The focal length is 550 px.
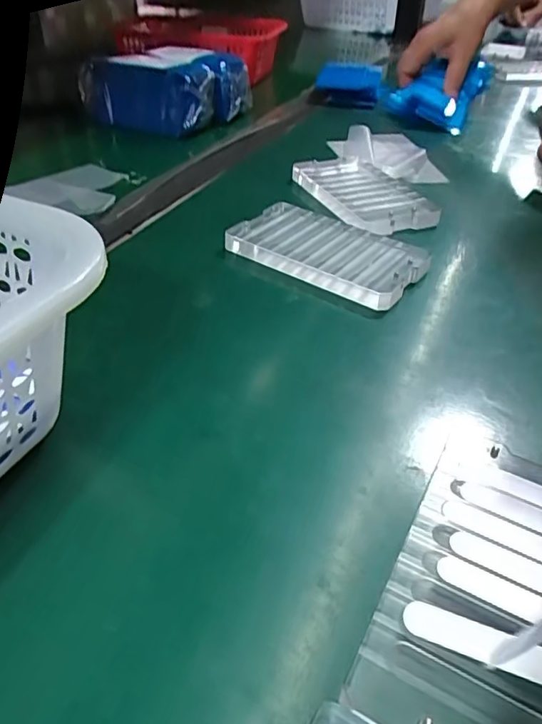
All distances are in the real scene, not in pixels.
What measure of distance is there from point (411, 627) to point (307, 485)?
2.71 inches

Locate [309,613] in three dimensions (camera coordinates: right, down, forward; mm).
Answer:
(13, 84, 184)

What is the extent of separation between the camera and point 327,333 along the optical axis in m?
0.307

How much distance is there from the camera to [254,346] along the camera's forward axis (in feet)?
0.968

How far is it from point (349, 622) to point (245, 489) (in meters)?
0.064

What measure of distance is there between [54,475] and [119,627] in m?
0.066

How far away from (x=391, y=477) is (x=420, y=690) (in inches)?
3.39

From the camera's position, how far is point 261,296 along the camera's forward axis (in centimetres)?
32.9

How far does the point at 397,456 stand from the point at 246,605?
0.092 m

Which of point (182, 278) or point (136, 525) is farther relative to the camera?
point (182, 278)

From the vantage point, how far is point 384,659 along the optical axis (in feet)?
0.534

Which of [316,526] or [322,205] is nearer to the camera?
[316,526]

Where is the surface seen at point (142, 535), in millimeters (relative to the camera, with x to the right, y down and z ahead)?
(-48, 64, 203)

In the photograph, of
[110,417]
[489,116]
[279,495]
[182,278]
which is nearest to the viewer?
[279,495]

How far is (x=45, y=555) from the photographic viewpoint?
19.3cm

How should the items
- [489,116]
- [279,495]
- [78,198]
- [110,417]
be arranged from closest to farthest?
[279,495] < [110,417] < [78,198] < [489,116]

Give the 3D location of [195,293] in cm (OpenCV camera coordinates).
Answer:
(-4.6, -4.1, 32.9)

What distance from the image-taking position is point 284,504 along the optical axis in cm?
21.6

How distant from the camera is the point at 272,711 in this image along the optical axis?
0.161 metres

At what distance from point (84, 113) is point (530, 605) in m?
0.604

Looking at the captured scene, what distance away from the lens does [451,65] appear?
0.660m

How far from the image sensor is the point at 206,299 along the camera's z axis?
0.323 m

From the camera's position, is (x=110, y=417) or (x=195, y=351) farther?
(x=195, y=351)
